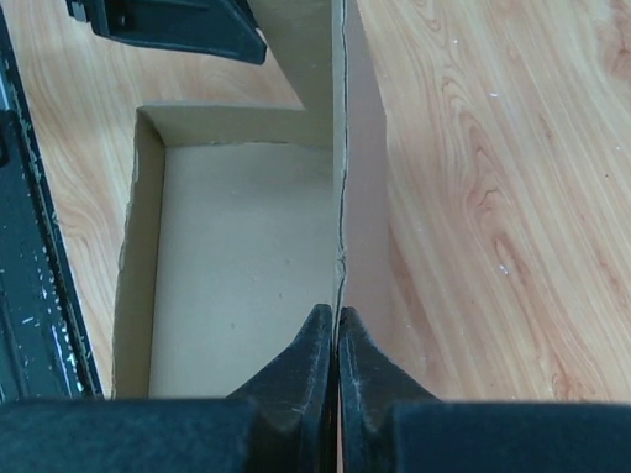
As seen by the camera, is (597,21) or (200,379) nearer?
(200,379)

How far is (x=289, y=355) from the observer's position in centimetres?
10.2

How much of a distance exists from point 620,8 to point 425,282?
34.3 centimetres

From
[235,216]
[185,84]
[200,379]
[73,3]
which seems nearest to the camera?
[73,3]

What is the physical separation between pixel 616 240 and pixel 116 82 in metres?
0.477

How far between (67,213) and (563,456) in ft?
1.509

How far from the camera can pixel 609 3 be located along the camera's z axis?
46.7 cm

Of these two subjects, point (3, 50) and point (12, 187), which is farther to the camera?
point (3, 50)

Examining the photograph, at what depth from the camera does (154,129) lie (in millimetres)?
423

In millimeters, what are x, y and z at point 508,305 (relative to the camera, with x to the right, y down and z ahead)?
(167, 60, 405)

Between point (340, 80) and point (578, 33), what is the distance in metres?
0.416

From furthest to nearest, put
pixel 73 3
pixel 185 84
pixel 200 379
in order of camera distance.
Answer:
pixel 185 84, pixel 200 379, pixel 73 3

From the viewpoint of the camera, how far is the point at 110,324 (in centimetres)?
40.5

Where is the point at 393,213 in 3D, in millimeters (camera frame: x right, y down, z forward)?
(69, -21, 423)

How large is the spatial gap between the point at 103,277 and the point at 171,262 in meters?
0.058

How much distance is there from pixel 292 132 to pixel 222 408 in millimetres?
389

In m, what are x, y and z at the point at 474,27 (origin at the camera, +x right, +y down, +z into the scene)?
(0.155, -0.202, 0.462)

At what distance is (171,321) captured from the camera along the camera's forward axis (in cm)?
40.6

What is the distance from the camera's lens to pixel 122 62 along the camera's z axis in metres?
0.456

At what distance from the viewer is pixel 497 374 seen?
393 millimetres

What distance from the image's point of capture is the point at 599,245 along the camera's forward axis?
1.363 ft

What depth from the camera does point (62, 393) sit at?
39.4cm
